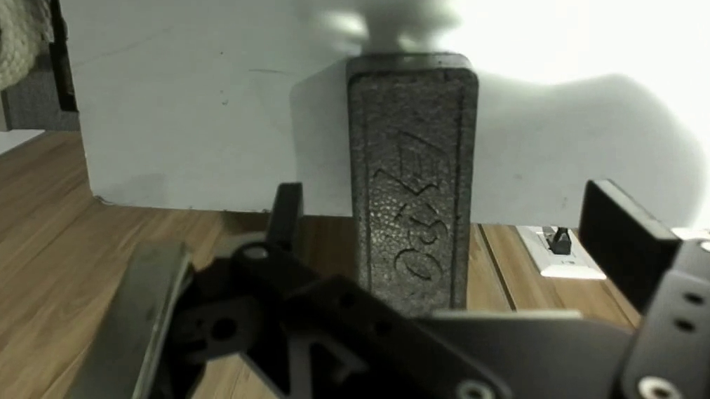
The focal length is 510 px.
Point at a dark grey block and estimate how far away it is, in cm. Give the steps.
Position in the image: (411, 91)
Edges: (352, 186), (471, 184)
Apparent span = √((471 − 352)² + (186 − 184)²) = 119 px
Actual span ≈ 4.7 cm
Depth = focal length × actual span ÷ apparent span = 510 × 4.7 ÷ 119 = 20.1 cm
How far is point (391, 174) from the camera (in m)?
0.205
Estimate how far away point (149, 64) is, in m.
0.231
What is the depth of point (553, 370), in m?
0.084
